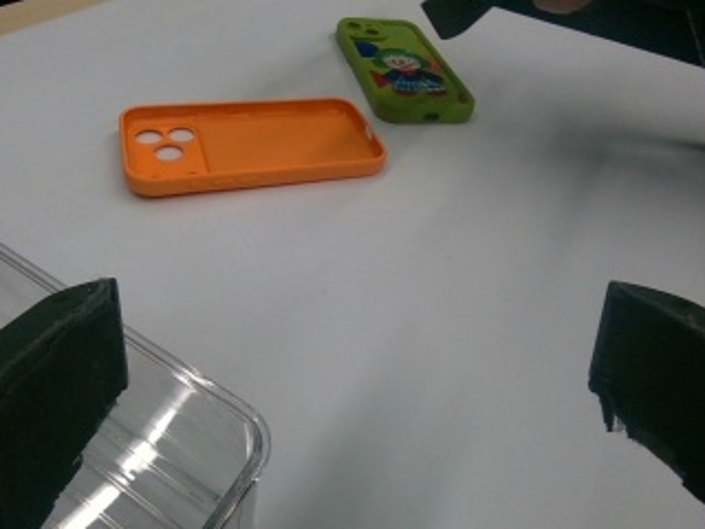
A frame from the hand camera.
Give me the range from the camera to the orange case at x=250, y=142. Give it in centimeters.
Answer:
Approximately 30 centimeters.
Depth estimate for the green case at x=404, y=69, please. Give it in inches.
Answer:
Its depth is about 15 inches.
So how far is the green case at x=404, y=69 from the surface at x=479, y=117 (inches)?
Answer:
Looks like 3 inches.
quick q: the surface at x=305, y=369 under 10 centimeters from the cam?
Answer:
no
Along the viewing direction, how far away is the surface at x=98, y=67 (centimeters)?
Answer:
Around 33 centimeters.
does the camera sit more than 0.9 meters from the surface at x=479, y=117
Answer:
no
